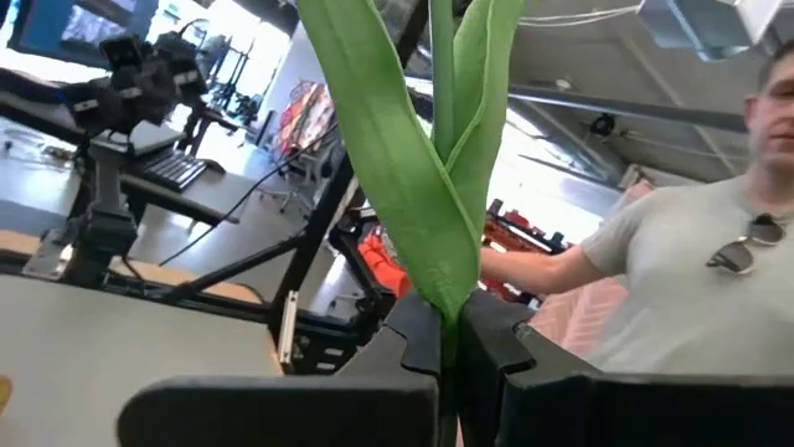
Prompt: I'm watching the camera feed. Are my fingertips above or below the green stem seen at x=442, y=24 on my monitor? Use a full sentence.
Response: The fingertips appear below the green stem seen at x=442, y=24 in the image.

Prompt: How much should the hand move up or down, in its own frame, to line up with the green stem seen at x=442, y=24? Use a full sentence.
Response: For the arm to point straight at the green stem seen at x=442, y=24, its up/down shift in the end effector's frame is 68 millimetres up.

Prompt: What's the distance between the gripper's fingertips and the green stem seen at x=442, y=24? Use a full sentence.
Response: The Euclidean distance from the gripper fingertips to the green stem seen at x=442, y=24 is 69 millimetres.

